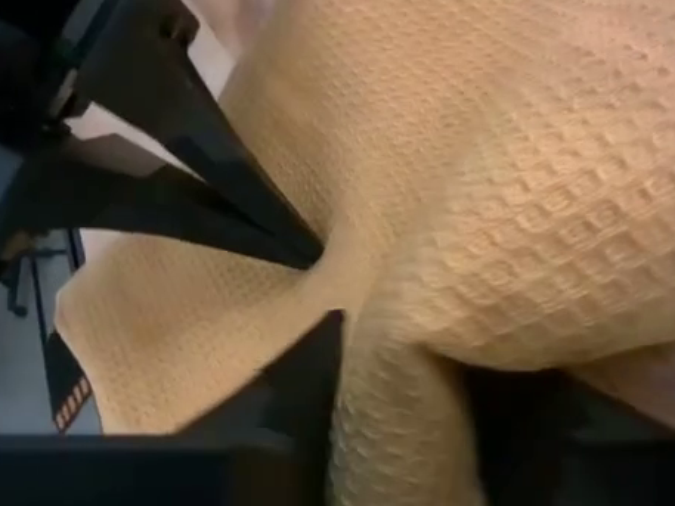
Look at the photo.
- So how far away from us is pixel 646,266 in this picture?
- About 74 millimeters.
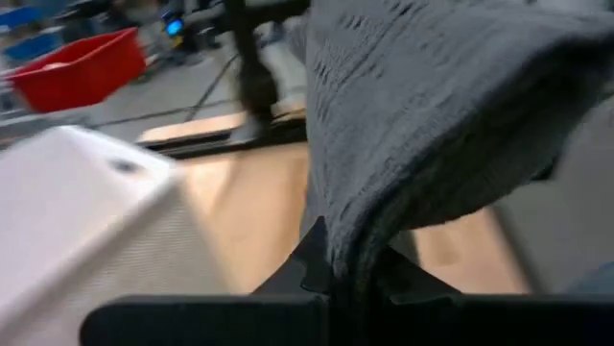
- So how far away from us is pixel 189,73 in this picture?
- About 3829 millimeters.
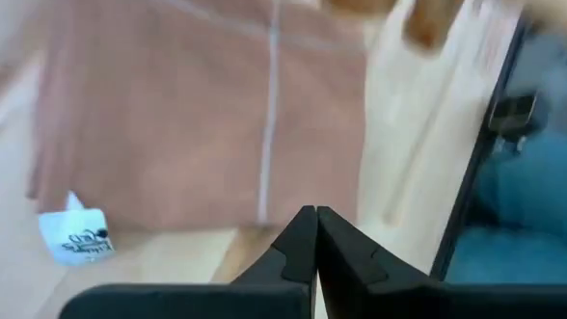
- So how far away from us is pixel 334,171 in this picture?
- About 290 millimeters.
